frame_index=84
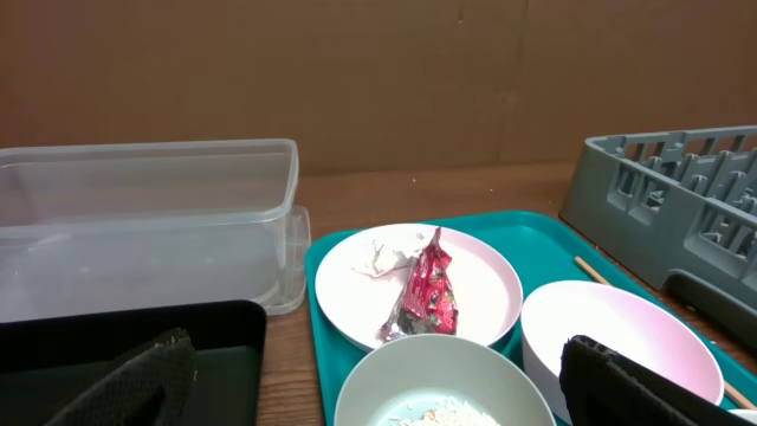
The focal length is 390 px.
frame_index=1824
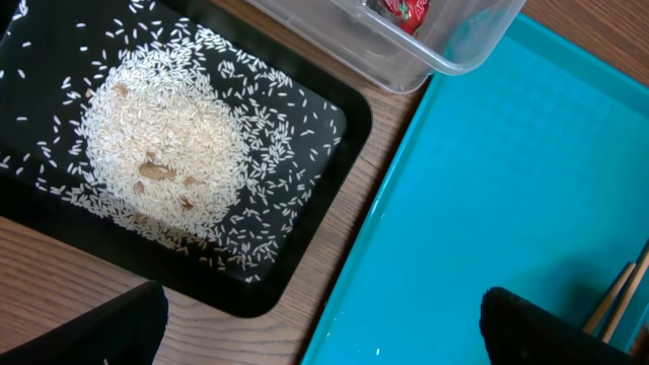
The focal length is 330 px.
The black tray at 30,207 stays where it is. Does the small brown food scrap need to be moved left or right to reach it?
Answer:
left
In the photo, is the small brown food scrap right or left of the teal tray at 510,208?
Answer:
left
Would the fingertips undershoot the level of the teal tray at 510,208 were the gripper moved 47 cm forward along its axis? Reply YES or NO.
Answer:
NO
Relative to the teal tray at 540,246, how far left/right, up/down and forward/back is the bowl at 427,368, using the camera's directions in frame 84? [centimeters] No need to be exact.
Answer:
15 cm left, 7 cm down, 18 cm back
